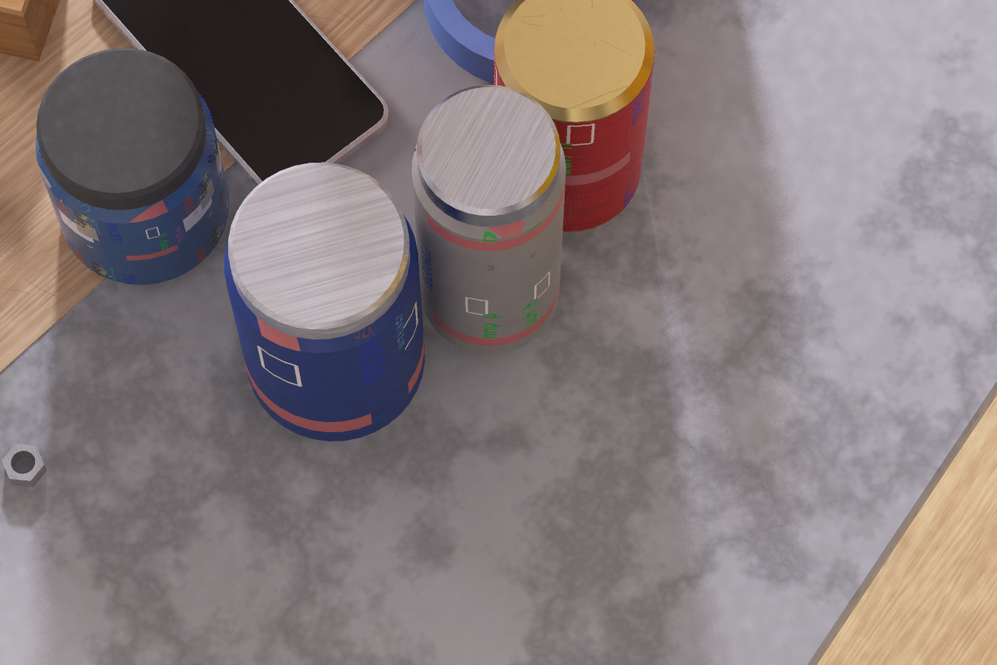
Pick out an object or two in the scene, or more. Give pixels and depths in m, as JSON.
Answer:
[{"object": "jar", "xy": [489, 217], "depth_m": 1.101}, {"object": "nut", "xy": [19, 454], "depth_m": 1.218}]

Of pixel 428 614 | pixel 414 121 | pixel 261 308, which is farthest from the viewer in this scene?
pixel 414 121

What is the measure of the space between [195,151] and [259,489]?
0.497 feet

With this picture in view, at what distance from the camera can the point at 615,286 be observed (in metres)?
1.252

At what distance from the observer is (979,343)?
1242 millimetres

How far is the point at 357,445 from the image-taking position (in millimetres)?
1224

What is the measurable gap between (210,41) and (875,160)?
30.6cm

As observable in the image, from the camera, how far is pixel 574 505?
1215 millimetres

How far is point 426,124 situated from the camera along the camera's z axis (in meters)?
1.111

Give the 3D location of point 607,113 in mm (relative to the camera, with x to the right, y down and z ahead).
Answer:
(45, -89, 1151)

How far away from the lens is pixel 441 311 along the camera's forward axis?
3.966 ft

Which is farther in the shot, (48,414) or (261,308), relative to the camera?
(48,414)

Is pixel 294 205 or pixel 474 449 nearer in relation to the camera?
pixel 294 205

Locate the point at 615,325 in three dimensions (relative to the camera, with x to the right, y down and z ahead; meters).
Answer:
(0.052, -0.003, 1.245)

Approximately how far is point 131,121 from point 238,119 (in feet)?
0.335

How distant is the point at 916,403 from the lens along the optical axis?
4.040ft

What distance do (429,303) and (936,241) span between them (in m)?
0.231

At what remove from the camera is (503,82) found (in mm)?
1157
